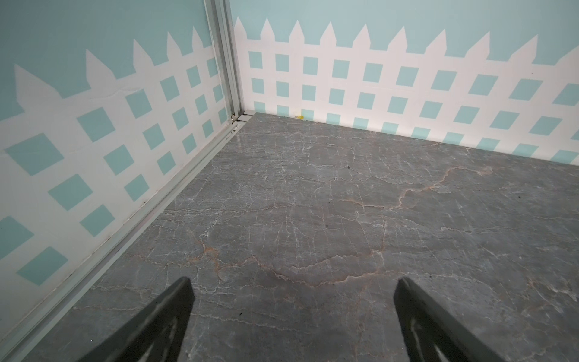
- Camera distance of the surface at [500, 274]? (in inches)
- 8.1 in
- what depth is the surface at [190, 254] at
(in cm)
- 21.6 cm
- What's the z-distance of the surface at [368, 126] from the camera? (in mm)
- 443 mm
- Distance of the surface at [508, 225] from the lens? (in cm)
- 24.7 cm
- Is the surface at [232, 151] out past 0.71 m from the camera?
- no
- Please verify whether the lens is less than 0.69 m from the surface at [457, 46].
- yes
